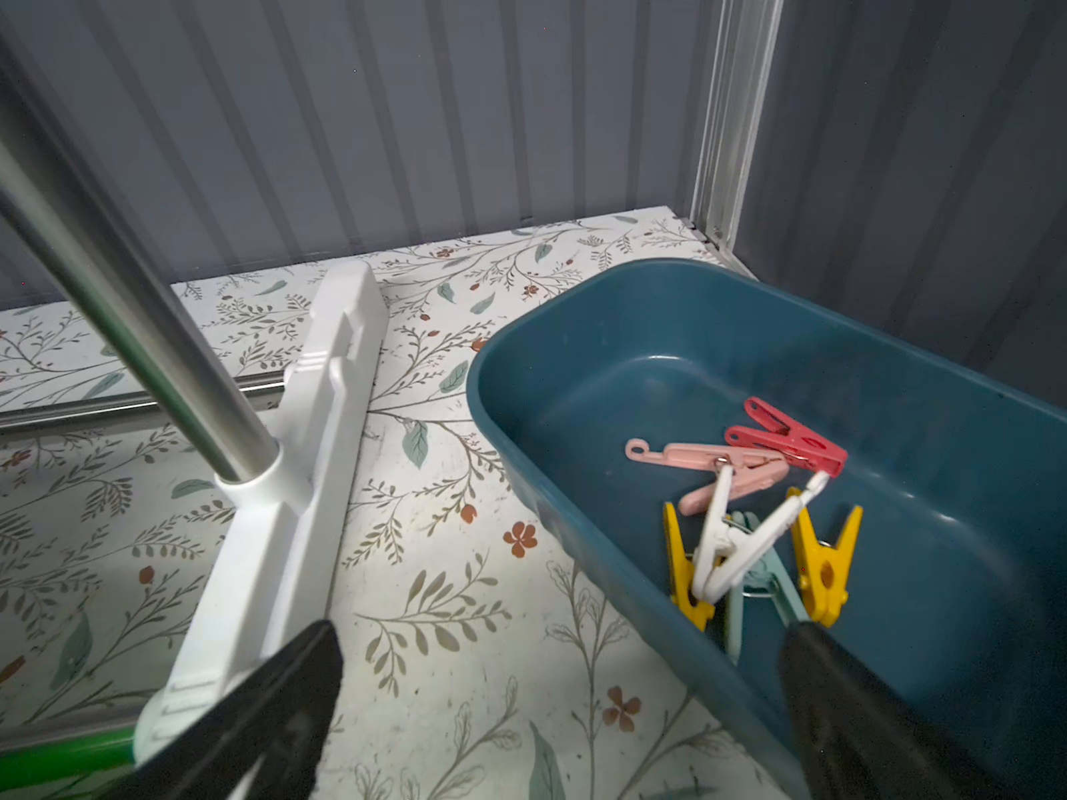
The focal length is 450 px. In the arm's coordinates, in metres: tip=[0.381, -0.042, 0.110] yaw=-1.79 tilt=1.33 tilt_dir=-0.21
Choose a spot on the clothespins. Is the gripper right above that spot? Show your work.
Clothespins: pixel (737, 541)
Going straight down, the gripper lands at: (577, 769)
Error right in the image ≈ 0.065 m
Error up in the image ≈ 0.062 m
Image right, in the arm's axes = (cos(yaw), sin(yaw)) = (cos(-1.79), sin(-1.79)) = (-0.217, -0.976)
Image up, in the arm's axes = (-sin(yaw), cos(yaw)) = (0.976, -0.217)
Move = error right * image right + error up * image up = 0.065 * (-0.217, -0.976) + 0.062 * (0.976, -0.217) = (0.046, -0.077) m
Goal = tip + move = (0.381, -0.042) + (0.046, -0.077) = (0.427, -0.119) m
Length of the move = sqrt(0.046^2 + (-0.077)^2) = 0.090 m
Lined up (within 0.02 m)? 0.090 >= 0.02, so no
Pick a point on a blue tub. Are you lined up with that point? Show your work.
Blue tub: pixel (569, 297)
Going straight down, the gripper lands at: (577, 769)
Error right in the image ≈ -0.001 m
Error up in the image ≈ 0.175 m
Image right, in the arm's axes = (cos(yaw), sin(yaw)) = (cos(-1.79), sin(-1.79)) = (-0.217, -0.976)
Image up, in the arm's axes = (-sin(yaw), cos(yaw)) = (0.976, -0.217)
Move = error right * image right + error up * image up = -0.001 * (-0.217, -0.976) + 0.175 * (0.976, -0.217) = (0.171, -0.037) m
Goal = tip + move = (0.381, -0.042) + (0.171, -0.037) = (0.552, -0.079) m
Length of the move = sqrt(0.171^2 + (-0.037)^2) = 0.175 m
Lined up (within 0.02 m)? 0.175 >= 0.02, so no
